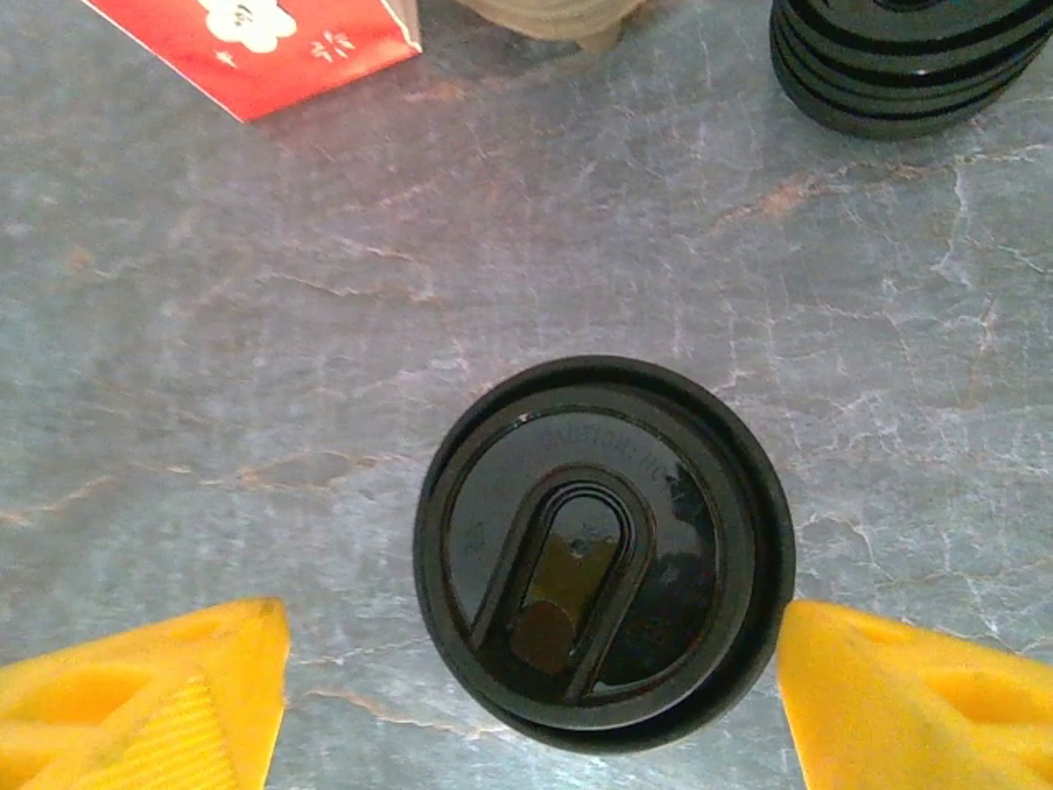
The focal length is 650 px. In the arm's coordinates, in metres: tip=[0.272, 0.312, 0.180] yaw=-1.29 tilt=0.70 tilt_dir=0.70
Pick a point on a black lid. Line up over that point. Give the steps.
Black lid: at (604, 535)
Where the gripper would land: (598, 596)
Gap right in the picture ≈ 0.001 m
Gap up in the picture ≈ 0.012 m
Picture right, in the arm's axes = (cos(yaw), sin(yaw)) = (cos(-1.29), sin(-1.29)) = (0.277, -0.961)
Picture up, in the arm's axes = (-sin(yaw), cos(yaw)) = (0.961, 0.277)
Move = gap right × picture right + gap up × picture up = 0.001 × (0.277, -0.961) + 0.012 × (0.961, 0.277) = (0.012, 0.002) m
Target = tip + move = (0.272, 0.312) + (0.012, 0.002) = (0.284, 0.314) m
Length of the move = √(0.012² + 0.002²) = 0.012 m
Lined up already (within 0.02 m)? 0.012 < 0.02, so yes
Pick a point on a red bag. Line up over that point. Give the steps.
Red bag: at (260, 56)
Where the gripper would land: (598, 596)
Gap right in the picture ≈ -0.175 m
Gap up in the picture ≈ 0.224 m
Picture right, in the arm's axes = (cos(yaw), sin(yaw)) = (cos(-1.29), sin(-1.29)) = (0.277, -0.961)
Picture up, in the arm's axes = (-sin(yaw), cos(yaw)) = (0.961, 0.277)
Move = gap right × picture right + gap up × picture up = -0.175 × (0.277, -0.961) + 0.224 × (0.961, 0.277) = (0.167, 0.230) m
Target = tip + move = (0.272, 0.312) + (0.167, 0.230) = (0.439, 0.542) m
Length of the move = √(0.167² + 0.230²) = 0.284 m
Lined up already (within 0.02 m)? 0.284 ≥ 0.02, so no
